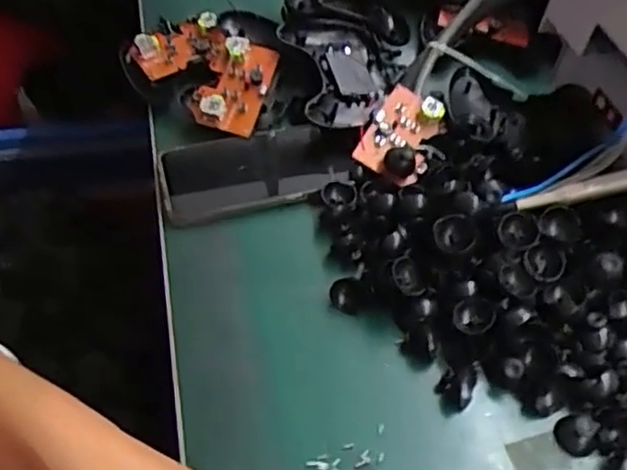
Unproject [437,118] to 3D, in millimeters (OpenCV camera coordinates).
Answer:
(110, -103, 579)

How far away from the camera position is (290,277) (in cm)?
50.1

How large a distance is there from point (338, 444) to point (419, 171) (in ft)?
0.794

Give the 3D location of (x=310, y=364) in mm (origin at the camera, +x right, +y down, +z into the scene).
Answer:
(-2, 91, 461)

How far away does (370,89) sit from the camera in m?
0.602

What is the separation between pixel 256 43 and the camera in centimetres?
61.1

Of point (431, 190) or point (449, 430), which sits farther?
point (431, 190)

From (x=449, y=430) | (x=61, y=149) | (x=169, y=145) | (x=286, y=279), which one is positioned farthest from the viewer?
(x=61, y=149)

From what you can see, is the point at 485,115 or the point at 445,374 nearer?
the point at 445,374

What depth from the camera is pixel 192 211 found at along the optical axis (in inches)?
20.51

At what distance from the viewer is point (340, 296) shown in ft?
1.572

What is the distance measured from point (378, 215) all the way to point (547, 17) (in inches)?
9.80

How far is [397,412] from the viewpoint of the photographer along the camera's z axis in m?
0.439

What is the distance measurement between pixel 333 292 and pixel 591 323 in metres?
0.178

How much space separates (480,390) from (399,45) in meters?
0.351

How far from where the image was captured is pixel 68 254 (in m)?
1.076

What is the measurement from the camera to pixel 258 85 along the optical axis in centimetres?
58.5

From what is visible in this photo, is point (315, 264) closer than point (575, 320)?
No

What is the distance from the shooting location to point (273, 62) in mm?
599

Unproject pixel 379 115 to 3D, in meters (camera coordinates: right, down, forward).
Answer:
(0.057, -0.102, 0.561)

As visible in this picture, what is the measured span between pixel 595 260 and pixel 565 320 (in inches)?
1.88

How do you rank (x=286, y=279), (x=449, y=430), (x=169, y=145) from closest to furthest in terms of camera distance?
1. (x=449, y=430)
2. (x=286, y=279)
3. (x=169, y=145)

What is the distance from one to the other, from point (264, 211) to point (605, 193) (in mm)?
259
